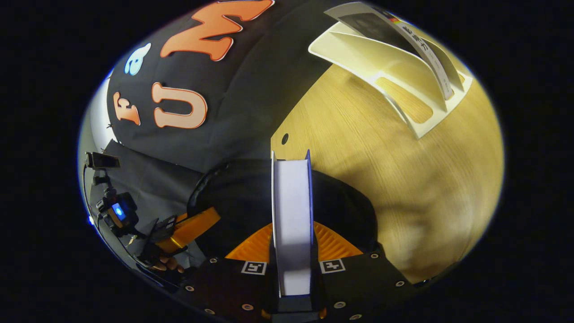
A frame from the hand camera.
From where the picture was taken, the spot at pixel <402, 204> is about 17.1 cm away.
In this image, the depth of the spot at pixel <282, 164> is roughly 13.4 cm.
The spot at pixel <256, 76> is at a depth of 42.1 cm.
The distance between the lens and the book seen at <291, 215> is 11.6 cm.
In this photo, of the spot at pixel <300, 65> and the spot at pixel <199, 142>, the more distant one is the spot at pixel <199, 142>.
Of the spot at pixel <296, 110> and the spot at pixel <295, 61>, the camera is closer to the spot at pixel <295, 61>.
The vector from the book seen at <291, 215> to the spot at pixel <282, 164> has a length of 5.2 cm.
